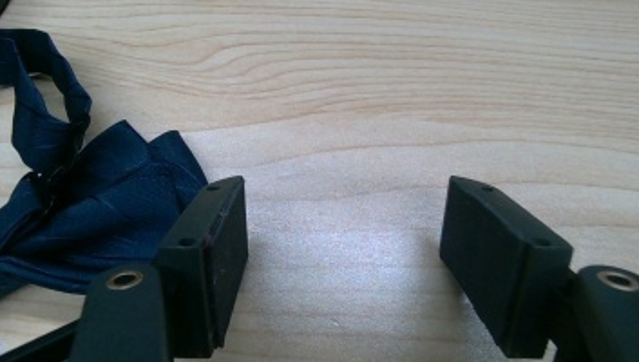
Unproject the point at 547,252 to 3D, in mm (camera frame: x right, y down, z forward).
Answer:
(38, 12, 66)

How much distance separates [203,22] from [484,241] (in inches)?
5.29

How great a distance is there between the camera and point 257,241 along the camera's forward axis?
0.366 ft

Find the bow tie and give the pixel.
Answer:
(66, 212)

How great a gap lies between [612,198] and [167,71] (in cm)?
15.4

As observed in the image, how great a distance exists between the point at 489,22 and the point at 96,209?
15.7 centimetres

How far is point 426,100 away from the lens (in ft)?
0.46

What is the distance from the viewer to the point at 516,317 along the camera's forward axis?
0.230ft

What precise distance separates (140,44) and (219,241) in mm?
112

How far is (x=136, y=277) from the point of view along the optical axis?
0.06 m

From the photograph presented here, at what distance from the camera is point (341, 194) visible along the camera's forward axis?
0.12m

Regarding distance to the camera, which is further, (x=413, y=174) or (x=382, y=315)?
(x=413, y=174)

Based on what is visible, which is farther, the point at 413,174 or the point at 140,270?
the point at 413,174

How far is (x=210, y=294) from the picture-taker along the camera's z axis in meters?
0.07

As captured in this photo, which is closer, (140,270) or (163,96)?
(140,270)

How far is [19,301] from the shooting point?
93 millimetres

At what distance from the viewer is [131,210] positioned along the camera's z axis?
9.1 cm

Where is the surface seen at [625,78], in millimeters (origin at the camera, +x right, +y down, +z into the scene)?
(113, -38, 148)
